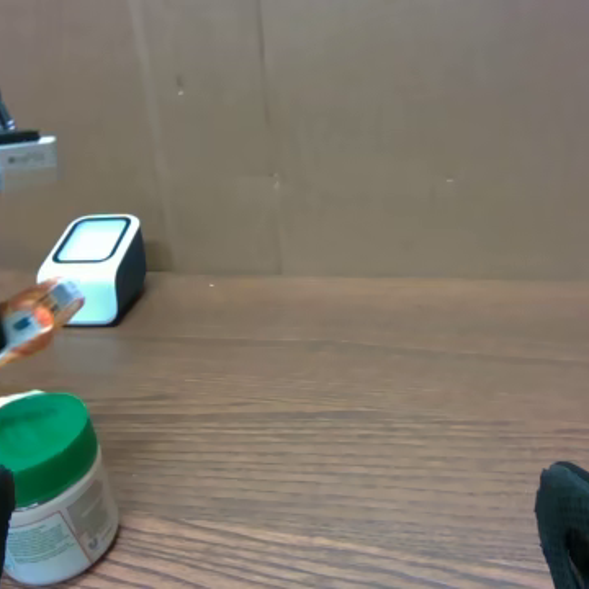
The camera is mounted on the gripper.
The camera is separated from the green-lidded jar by 0.274 m.
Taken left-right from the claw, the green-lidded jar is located 0.130 m left.
